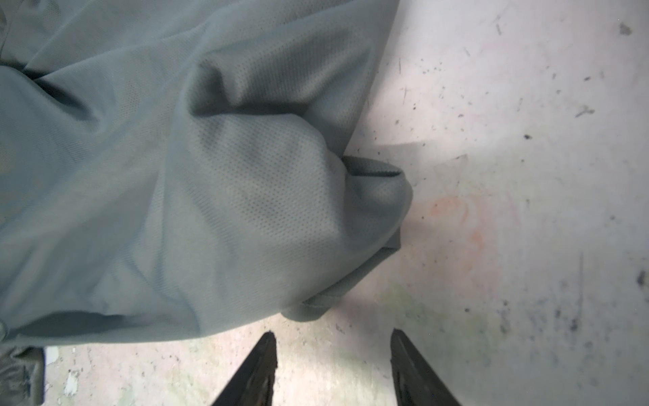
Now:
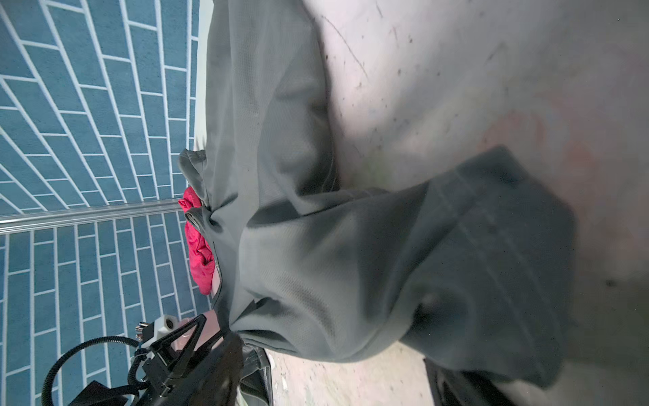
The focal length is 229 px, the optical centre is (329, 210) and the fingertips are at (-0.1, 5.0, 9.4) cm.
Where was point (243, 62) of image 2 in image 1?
out of view
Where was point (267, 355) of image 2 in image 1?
[44, 348]
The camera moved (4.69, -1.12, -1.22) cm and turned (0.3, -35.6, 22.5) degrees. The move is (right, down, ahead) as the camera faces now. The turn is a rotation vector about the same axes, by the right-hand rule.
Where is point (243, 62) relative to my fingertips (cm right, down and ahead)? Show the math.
Same point in image 1: out of view, so can't triangulate
Depth ~ 15.3 cm
Right of the camera ~ -5.8 cm
Down from the camera ~ -9.3 cm
Offset = (right, down, depth) - fingertips = (-5.8, -9.3, 15.3) - (-0.1, 5.0, 9.4) = (-5.7, -14.3, 5.9) cm
Between the fingers? no
